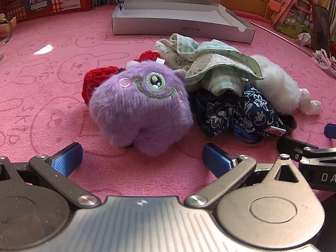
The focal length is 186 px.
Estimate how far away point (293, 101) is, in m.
0.15
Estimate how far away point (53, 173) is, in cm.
7.7
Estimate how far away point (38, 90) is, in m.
0.21
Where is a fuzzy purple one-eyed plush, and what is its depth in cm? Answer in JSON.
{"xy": [143, 110], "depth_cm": 12.7}
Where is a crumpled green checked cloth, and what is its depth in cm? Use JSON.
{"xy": [212, 62], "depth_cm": 14.7}
